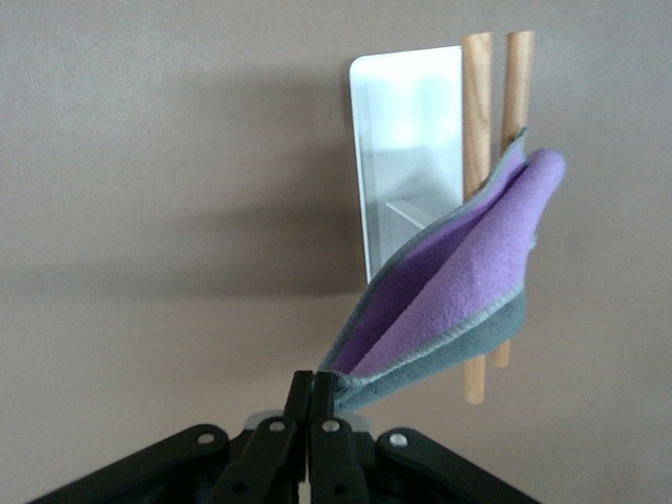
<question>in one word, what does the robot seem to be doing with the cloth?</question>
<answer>hanging</answer>
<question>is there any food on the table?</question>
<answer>no, there isn't any</answer>
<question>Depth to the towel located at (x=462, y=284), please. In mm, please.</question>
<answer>163 millimetres</answer>
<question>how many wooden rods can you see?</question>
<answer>there are two wooden rods.</answer>
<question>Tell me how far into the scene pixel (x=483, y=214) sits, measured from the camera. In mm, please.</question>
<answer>206 millimetres</answer>
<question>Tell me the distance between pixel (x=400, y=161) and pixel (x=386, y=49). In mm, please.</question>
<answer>88 millimetres</answer>
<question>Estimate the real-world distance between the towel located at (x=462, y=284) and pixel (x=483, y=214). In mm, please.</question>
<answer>59 millimetres</answer>
